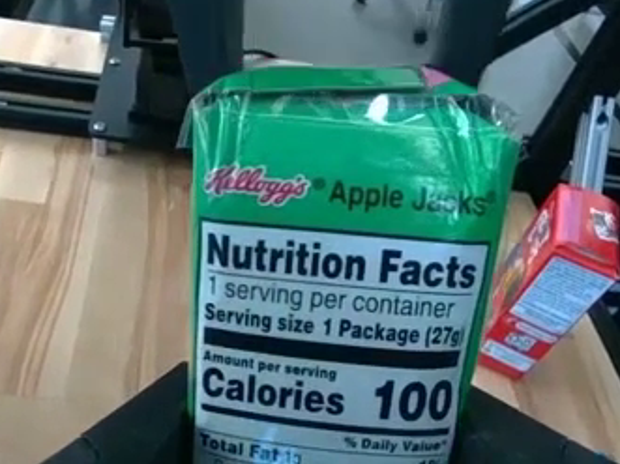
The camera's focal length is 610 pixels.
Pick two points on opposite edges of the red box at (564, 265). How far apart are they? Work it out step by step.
Physical size ≈ 13.7 cm
Edge pixels: (492, 368), (609, 201)
Size in the image = √((609 − 492)² + (368 − 201)²) = 204 px
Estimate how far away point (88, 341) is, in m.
0.401
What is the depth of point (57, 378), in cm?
38.0
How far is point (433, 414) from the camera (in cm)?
8.0
